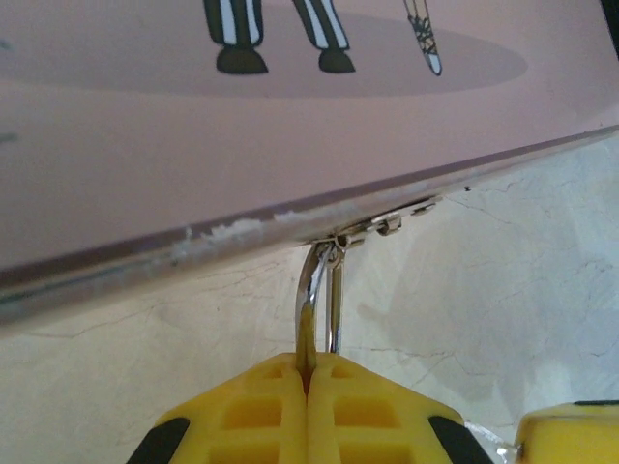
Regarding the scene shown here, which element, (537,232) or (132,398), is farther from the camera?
(537,232)

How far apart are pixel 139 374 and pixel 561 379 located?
256 mm

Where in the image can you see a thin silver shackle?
(335, 301)

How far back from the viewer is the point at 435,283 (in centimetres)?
18.7

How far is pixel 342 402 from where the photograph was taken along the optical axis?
0.069 metres

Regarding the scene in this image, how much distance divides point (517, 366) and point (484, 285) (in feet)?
0.173

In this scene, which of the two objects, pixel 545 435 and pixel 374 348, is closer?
pixel 545 435

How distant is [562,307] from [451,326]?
0.413 ft

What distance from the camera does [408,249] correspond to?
0.591 ft

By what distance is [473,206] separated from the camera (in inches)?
8.57

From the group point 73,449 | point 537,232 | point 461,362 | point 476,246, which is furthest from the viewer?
point 537,232

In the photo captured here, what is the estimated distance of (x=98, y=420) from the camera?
99 millimetres

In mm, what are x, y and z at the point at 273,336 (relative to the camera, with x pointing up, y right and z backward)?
(-36, -11, -132)

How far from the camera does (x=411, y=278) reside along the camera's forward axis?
0.177 metres

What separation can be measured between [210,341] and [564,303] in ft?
0.833

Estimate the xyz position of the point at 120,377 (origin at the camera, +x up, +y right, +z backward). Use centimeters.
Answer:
(-4.0, -5.1, -10.4)

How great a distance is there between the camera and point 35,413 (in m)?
0.093

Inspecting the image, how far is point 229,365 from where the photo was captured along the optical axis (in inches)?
4.81
